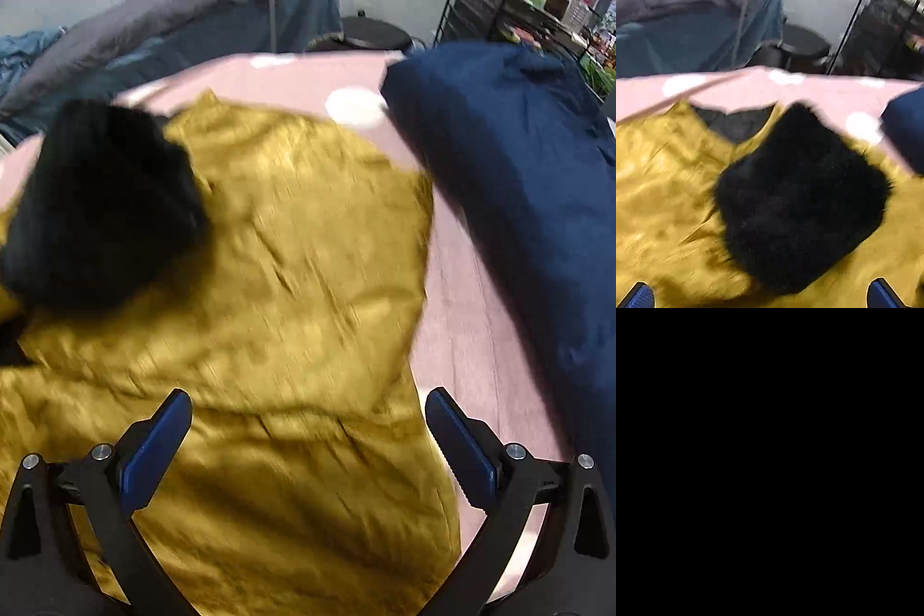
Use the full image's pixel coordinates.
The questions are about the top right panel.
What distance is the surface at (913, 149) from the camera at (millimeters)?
Its depth is about 396 mm.
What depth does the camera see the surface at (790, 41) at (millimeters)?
1178 mm.
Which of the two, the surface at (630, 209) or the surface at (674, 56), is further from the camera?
Probably the surface at (674, 56).
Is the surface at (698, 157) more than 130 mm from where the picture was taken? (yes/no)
yes
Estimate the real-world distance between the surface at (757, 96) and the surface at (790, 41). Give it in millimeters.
That's roughly 866 mm.
